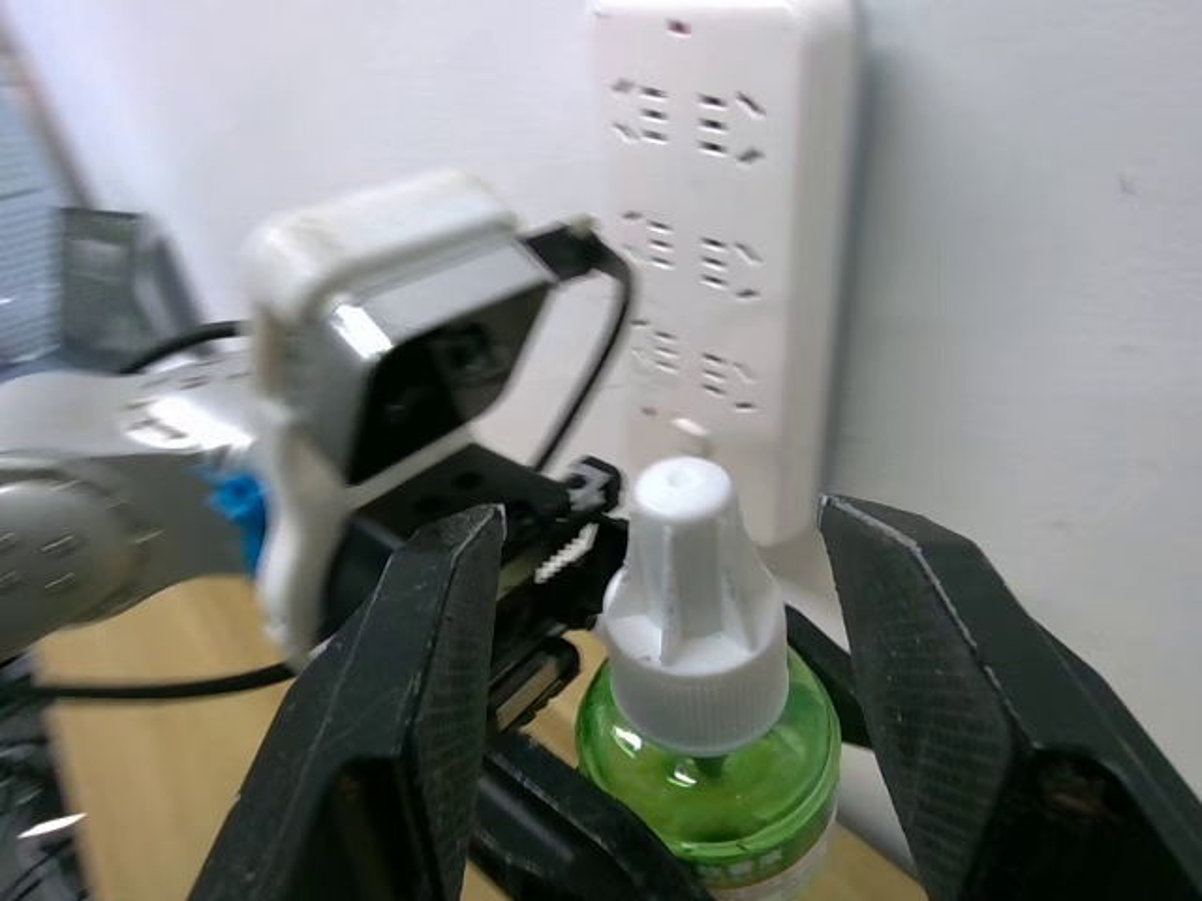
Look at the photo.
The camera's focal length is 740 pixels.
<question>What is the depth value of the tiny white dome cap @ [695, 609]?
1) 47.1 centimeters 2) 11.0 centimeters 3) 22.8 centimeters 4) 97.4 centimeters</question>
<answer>2)</answer>
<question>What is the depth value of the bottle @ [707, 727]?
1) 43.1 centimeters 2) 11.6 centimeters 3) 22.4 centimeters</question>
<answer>2)</answer>
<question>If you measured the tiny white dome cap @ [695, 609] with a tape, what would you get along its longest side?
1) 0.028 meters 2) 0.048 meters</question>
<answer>2)</answer>
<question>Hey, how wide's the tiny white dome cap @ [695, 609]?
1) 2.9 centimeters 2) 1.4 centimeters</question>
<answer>1)</answer>
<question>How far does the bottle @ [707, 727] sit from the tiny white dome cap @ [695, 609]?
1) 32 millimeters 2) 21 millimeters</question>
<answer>2)</answer>
